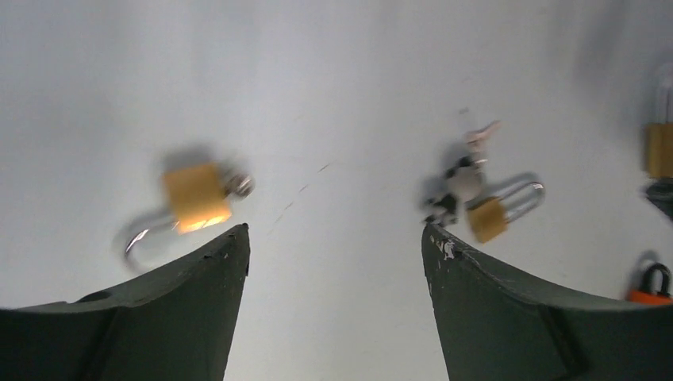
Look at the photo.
Estimate the distance between the camera and point <297, 16>.
a: 21.6 centimetres
b: 13.1 centimetres
a

In this image, is point <222, 213> over 30 centimetres away from the camera?
a: No
b: Yes
a

Is point <23, 267> less than 10 centimetres from the camera?
a: Yes
b: No
b

Now find how far point <211, 264> is from point <545, 298>.
a: 5.7 centimetres
b: 2.3 centimetres
c: 8.9 centimetres
d: 3.7 centimetres
c

What is the distance between the camera and point <301, 207>?
a: 23.3 centimetres
b: 2.6 centimetres
c: 5.3 centimetres
d: 11.1 centimetres
a

Need depth of point <211, 264> from the camera.
a: 35.0 centimetres
b: 10.4 centimetres
c: 23.4 centimetres
d: 15.6 centimetres
b

